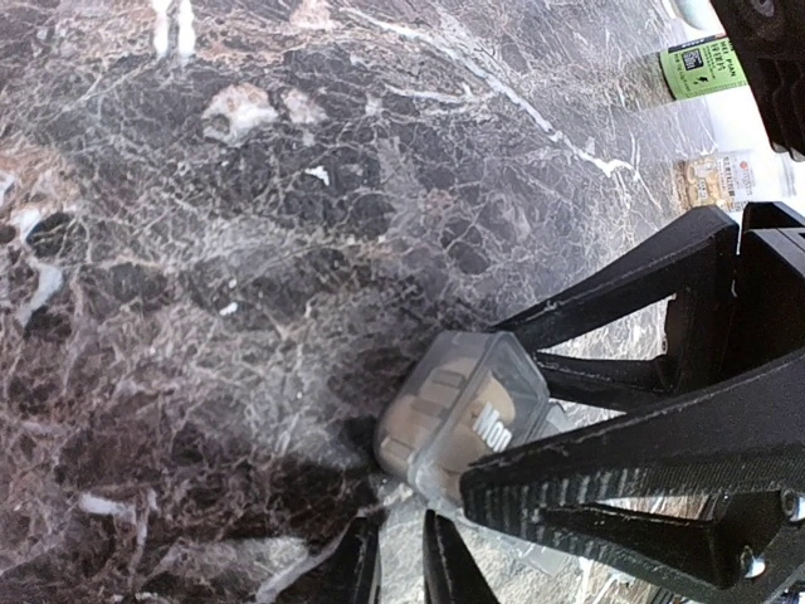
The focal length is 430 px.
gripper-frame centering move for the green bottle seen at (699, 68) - Right 25 centimetres; up 16 centimetres
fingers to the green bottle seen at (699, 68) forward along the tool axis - 25 centimetres
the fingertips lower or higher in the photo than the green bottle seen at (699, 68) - Lower
